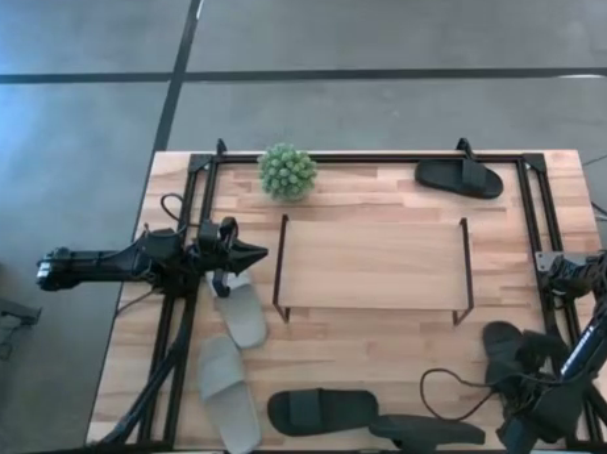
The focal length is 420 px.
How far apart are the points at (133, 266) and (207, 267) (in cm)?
14.5
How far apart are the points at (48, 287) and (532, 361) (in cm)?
102.4
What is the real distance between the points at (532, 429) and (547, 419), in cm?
7.2
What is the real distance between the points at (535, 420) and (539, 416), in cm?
1.1
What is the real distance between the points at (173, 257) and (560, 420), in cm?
71.9
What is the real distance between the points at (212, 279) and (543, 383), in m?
0.604
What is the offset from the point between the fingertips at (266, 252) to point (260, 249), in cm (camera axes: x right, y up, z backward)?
-1.3, 0.6, 0.4
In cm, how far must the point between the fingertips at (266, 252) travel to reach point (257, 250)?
1.9
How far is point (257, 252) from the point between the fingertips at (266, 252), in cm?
2.0
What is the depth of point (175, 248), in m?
0.795
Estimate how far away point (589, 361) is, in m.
0.626
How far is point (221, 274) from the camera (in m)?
0.803
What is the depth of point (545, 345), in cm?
81.2
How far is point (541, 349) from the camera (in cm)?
81.3
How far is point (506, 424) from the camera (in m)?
0.734
